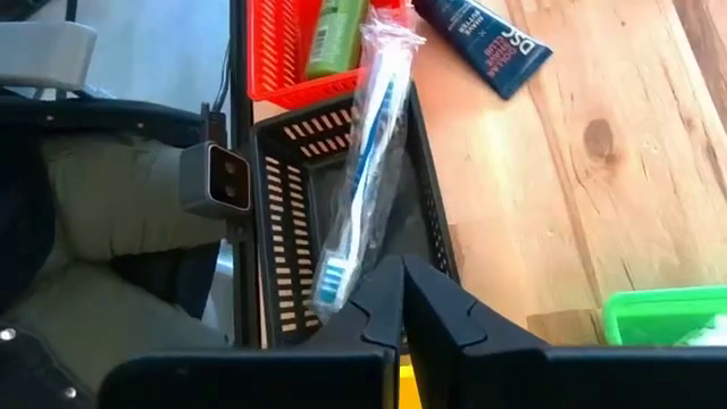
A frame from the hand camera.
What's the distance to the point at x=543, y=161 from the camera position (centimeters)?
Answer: Looks like 24.0 cm.
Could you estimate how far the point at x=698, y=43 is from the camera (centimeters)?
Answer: Somewhere near 23.0 cm.
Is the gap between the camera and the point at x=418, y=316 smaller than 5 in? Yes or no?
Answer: Yes
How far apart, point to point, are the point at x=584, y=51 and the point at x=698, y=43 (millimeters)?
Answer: Estimated: 64 mm.
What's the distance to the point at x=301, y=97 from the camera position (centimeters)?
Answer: 24.3 cm.
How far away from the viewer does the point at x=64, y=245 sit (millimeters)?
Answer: Around 556 mm.
